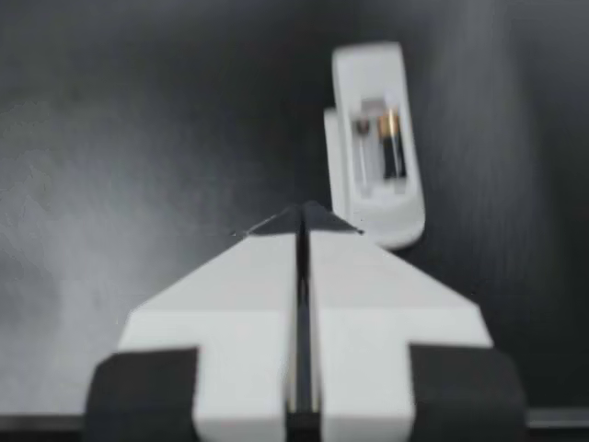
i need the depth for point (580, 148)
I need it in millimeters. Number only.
367
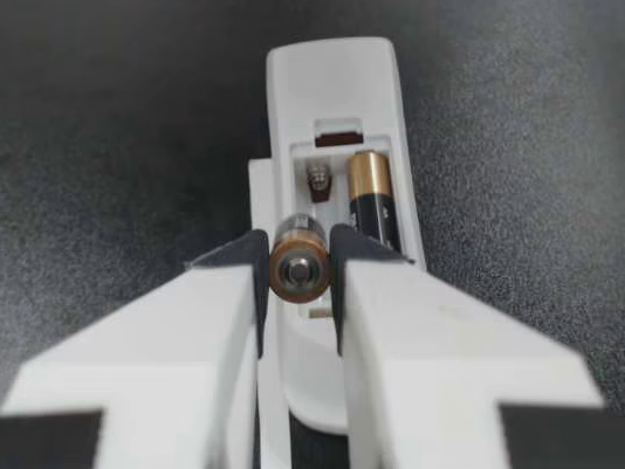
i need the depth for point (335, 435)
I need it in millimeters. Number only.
217
